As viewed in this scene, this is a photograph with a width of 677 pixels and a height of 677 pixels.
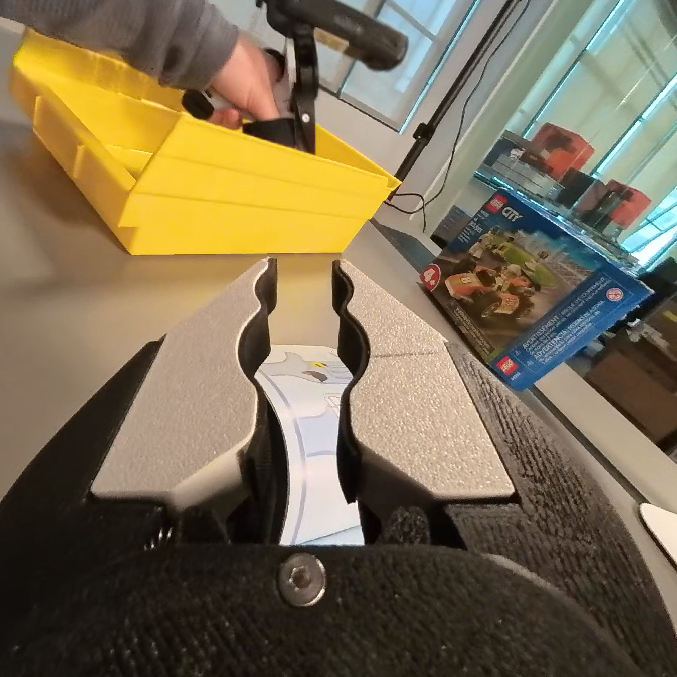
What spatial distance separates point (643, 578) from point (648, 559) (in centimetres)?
32.7

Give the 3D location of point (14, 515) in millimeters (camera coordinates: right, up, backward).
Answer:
(-49, -26, -60)

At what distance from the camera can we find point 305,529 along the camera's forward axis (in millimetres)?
171

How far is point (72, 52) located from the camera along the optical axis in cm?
29.8

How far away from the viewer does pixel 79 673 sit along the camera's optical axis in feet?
0.146

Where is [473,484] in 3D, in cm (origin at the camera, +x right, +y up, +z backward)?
(2.1, -2.3, -7.0)

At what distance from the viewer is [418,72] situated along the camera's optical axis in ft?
10.344

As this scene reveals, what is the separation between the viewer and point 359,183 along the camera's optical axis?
0.374 meters

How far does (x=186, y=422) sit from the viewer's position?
0.247 feet

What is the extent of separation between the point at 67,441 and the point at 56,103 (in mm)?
296

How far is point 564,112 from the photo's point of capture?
408.2 cm

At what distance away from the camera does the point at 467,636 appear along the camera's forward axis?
5.0cm

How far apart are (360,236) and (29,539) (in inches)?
21.25

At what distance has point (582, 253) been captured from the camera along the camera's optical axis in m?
0.385

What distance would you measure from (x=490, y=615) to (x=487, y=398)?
0.132ft

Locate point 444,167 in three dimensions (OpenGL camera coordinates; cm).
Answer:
(86.4, 145.4, -331.5)
